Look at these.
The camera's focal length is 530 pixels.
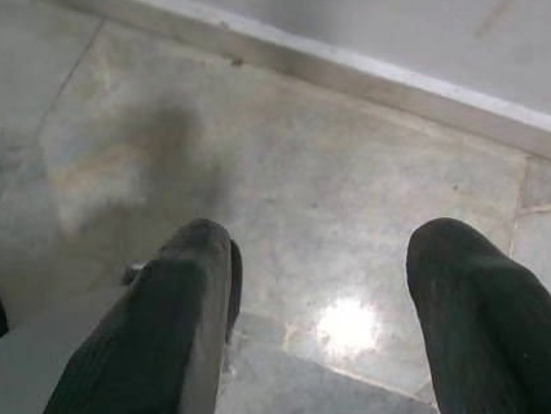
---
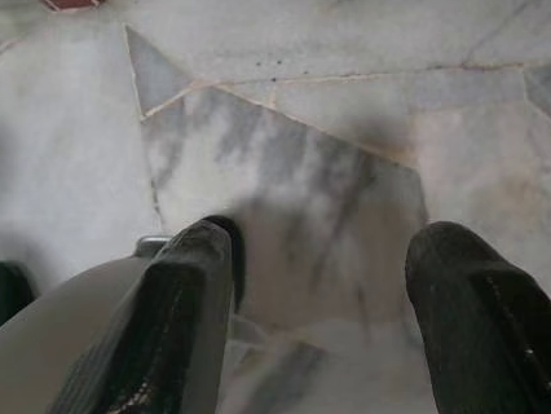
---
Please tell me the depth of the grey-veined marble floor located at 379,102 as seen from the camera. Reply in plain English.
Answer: It's 635 mm away.
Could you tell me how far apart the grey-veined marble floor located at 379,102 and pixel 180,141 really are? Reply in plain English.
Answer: ~247 mm
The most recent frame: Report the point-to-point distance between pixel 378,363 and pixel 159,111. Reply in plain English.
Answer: Straight line: 408 mm.
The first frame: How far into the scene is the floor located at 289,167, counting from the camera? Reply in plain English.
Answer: Approximately 655 mm.
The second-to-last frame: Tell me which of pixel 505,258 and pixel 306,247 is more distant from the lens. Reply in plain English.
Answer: My answer is pixel 306,247.
